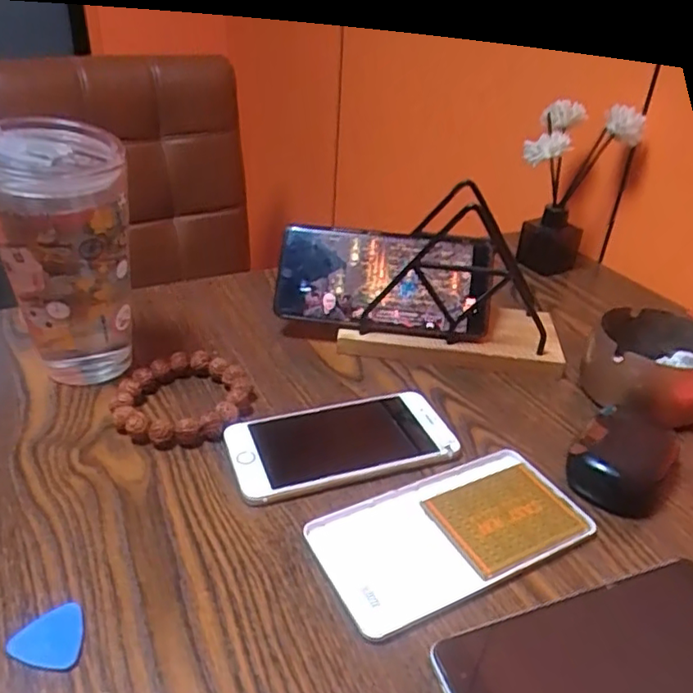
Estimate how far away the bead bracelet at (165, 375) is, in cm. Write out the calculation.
Edge pixels: (112, 400), (255, 400)
Real span across the line of sight: about 9.3 cm
Apparent span = 255 - 112 = 143 px
Focal length: about 620 px
Distance = focal length * real span / apparent span = 620 * 9.3 / 143 = 40.3 cm
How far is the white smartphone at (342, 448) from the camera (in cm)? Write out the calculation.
Edge pixels: (232, 468), (442, 420)
Real span across the line of sight: about 13.2 cm
Apparent span = sqrt((442 - 232)^2 + (468 - 420)^2) = 215 px
Distance = focal length * real span / apparent span = 620 * 13.2 / 215 = 38.1 cm
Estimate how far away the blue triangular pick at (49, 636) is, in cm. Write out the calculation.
Edge pixels: (6, 643), (82, 643)
Real span across the line of sight: about 3.3 cm
Apparent span = 82 - 6 = 76 px
Distance = focal length * real span / apparent span = 620 * 3.3 / 76 = 26.9 cm
